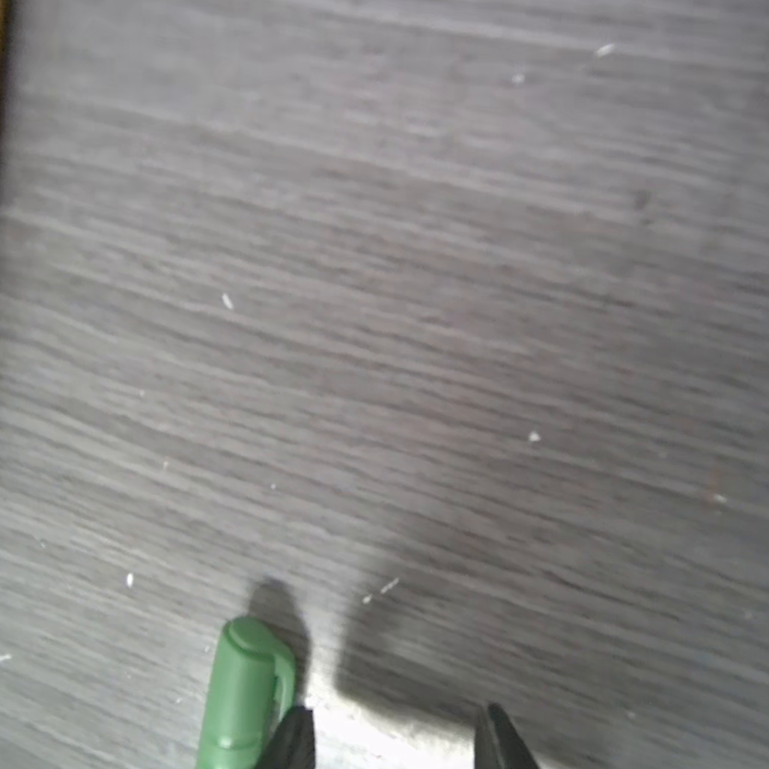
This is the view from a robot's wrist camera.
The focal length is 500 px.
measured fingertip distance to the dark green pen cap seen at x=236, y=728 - 3.2cm.
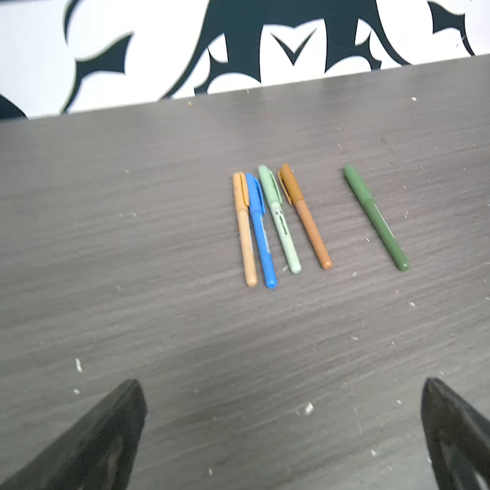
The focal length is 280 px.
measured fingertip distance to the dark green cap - 27.3cm.
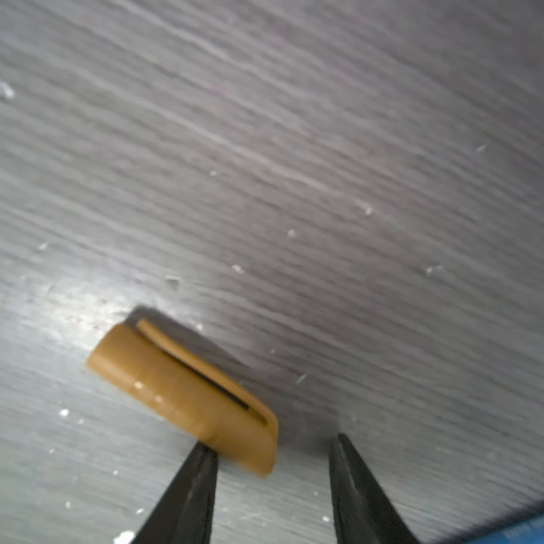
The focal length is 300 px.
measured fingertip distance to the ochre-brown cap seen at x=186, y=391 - 3.3cm.
